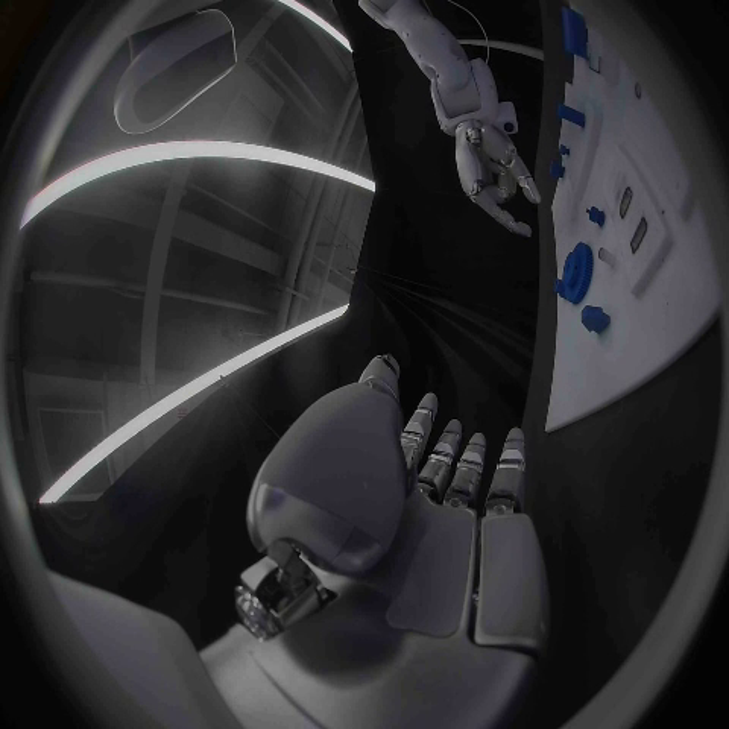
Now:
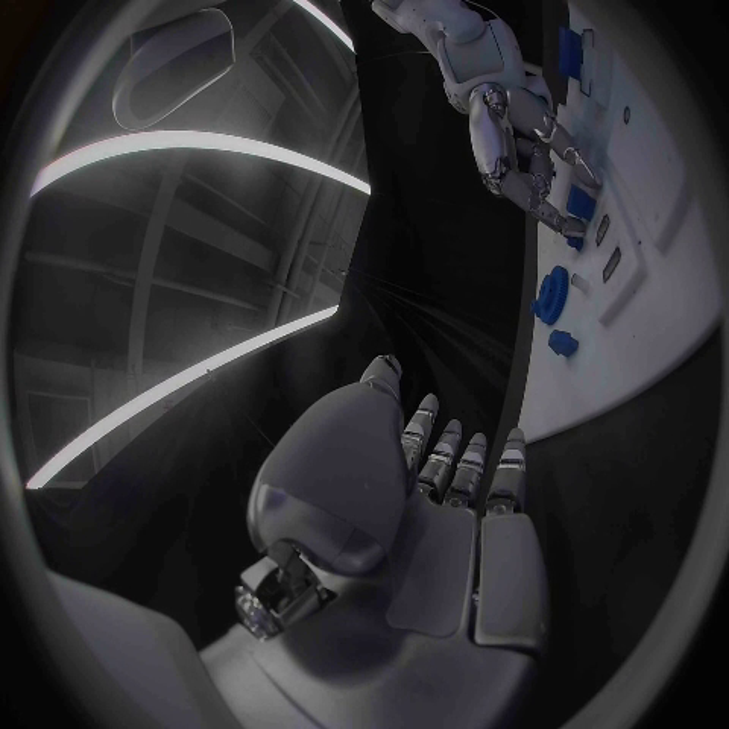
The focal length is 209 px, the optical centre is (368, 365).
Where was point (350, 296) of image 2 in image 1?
[360, 295]
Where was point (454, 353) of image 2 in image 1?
[469, 344]
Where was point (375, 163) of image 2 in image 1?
[378, 159]
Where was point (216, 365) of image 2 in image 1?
[228, 371]
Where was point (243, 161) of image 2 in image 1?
[246, 168]
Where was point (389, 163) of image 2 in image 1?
[393, 157]
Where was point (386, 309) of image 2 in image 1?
[397, 304]
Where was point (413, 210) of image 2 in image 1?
[420, 203]
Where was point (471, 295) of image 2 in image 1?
[483, 285]
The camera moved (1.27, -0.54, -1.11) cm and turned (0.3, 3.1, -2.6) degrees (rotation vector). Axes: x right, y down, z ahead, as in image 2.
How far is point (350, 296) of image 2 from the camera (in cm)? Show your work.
In image 1: (360, 295)
Lens distortion: too large to triangulate
Estimated depth ≈ 140.8 cm
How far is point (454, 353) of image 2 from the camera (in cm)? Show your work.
In image 1: (469, 344)
Lens distortion: small
Corrected for the turn = (469, 344) rotated by (-0.3, -3.1, 2.6) degrees = (456, 350)
Shift in y = 350 - 353 = -3 px, too small to triangulate
Estimated depth ≈ 96.4 cm
